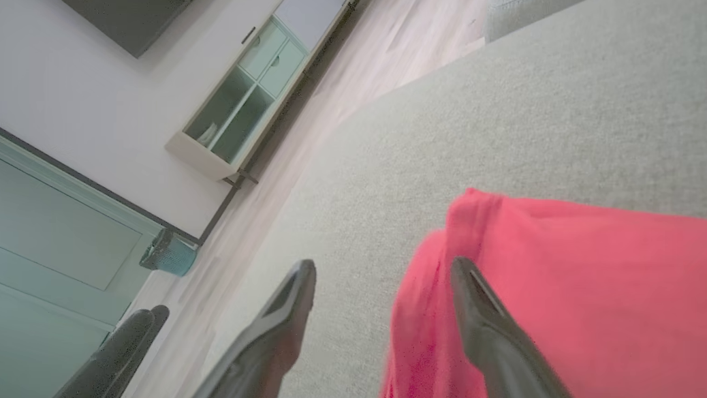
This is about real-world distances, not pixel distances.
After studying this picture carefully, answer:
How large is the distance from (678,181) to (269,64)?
2.69m

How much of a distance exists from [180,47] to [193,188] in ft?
3.00

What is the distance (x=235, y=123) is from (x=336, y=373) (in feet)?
7.92

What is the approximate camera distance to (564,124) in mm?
212

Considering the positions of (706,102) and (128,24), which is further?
(128,24)

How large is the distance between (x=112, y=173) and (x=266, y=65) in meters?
1.22

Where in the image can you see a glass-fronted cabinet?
[241, 99]

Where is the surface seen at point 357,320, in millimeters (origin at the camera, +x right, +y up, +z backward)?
(3, -95, -253)

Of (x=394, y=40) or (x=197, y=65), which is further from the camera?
(x=197, y=65)

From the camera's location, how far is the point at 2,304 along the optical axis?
185.7 centimetres

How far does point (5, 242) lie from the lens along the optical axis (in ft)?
6.29

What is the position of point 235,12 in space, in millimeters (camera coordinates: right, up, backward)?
(-841, 1327, -2626)

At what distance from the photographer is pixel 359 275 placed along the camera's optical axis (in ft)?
0.93

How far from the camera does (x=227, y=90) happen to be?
2420 mm

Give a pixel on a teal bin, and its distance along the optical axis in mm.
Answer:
(171,253), 2141 mm

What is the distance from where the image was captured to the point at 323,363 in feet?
0.84

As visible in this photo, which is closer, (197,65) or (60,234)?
(60,234)

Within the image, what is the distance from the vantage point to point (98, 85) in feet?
6.82

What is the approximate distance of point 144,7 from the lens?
229.3 cm
